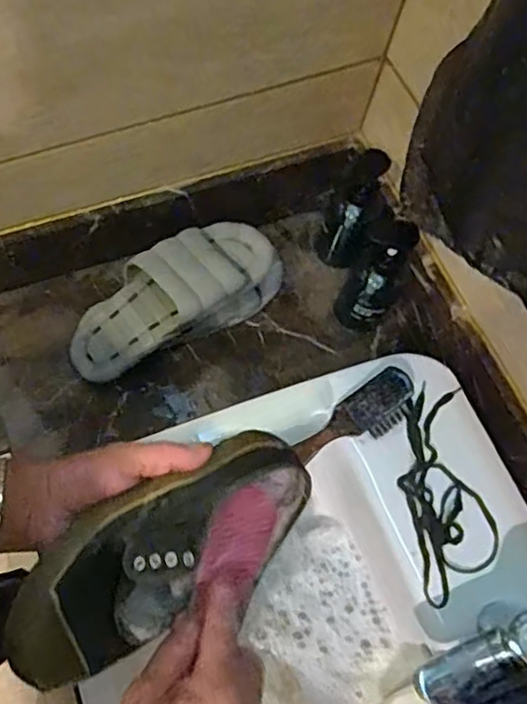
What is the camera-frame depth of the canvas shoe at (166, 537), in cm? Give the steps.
Opposite edges: (5, 653), (294, 450)
Actual size parallel to the image plane: about 25.7 cm
Size in pixels = sqrt((294 - 5)^2 + (653 - 450)^2) = 353 px
Focal length: about 620 px
Depth = focal length * actual size / size in pixels = 620 * 25.7 / 353 = 45.1 cm
